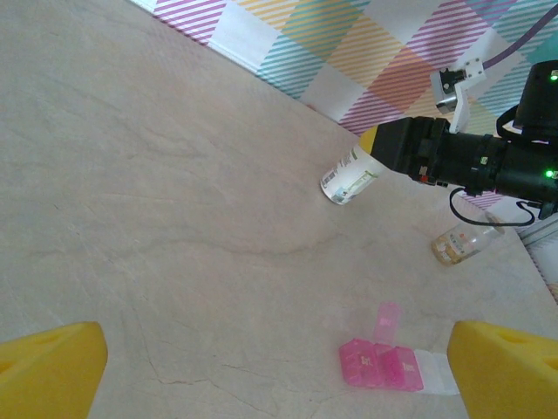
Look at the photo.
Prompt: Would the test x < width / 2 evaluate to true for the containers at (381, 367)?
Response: no

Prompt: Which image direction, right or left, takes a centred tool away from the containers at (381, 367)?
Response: left

